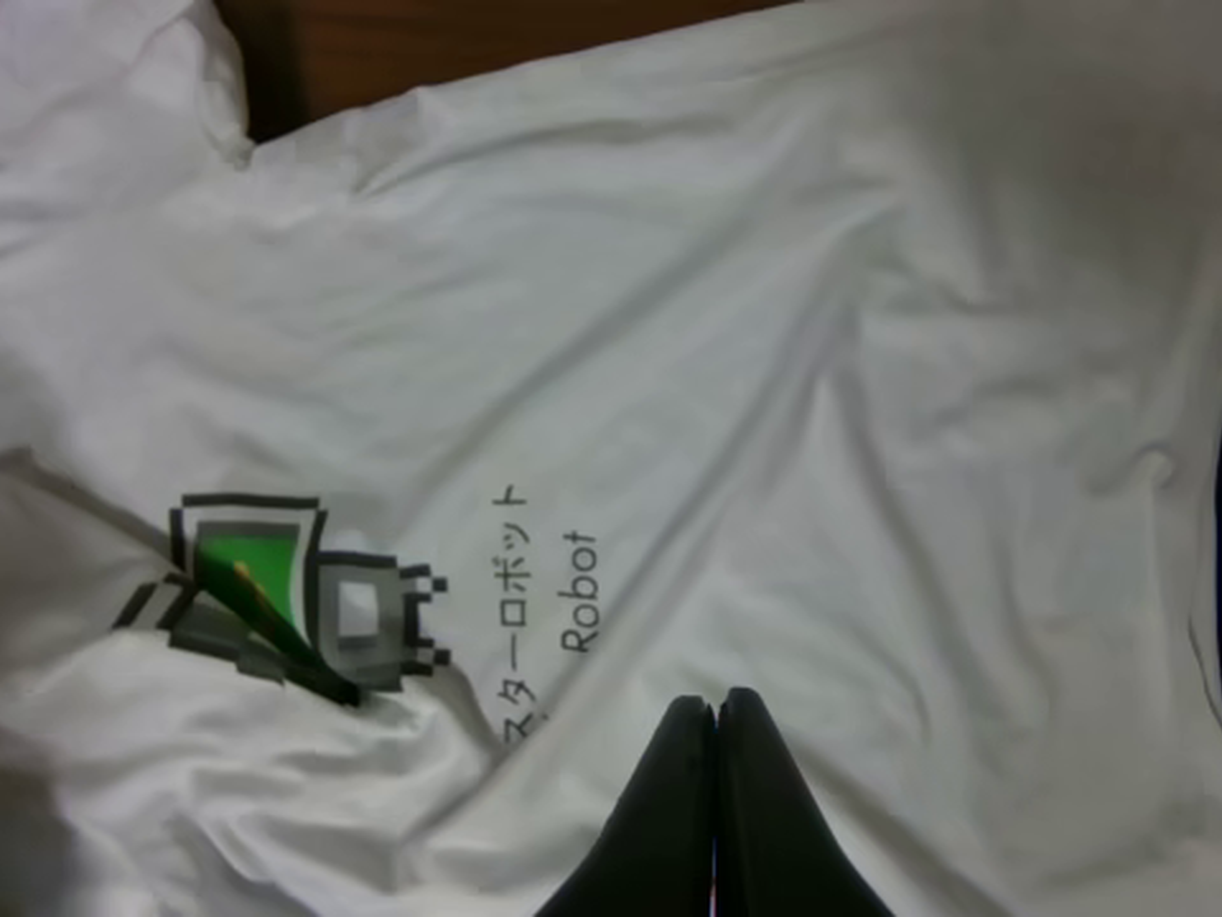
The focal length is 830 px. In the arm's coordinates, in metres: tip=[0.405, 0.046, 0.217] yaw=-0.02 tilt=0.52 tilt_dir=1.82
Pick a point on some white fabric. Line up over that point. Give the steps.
White fabric: at (777, 281)
Where the gripper would land: (807, 591)
Gap right in the picture ~ -0.011 m
Gap up in the picture ~ 0.119 m
Picture right, in the arm's axes = (cos(yaw), sin(yaw)) = (cos(-0.02), sin(-0.02)) = (1.000, -0.020)
Picture up, in the arm's axes = (-sin(yaw), cos(yaw)) = (0.020, 1.000)
Move = gap right * picture right + gap up * picture up = -0.011 * (1.000, -0.020) + 0.119 * (0.020, 1.000) = (-0.009, 0.119) m
Target = tip + move = (0.405, 0.046) + (-0.009, 0.119) = (0.396, 0.165) m
Distance to move = sqrt((-0.009)**2 + 0.119**2) = 0.119 m
Lined up already (within 0.02 m)? 0.119 >= 0.02, so no
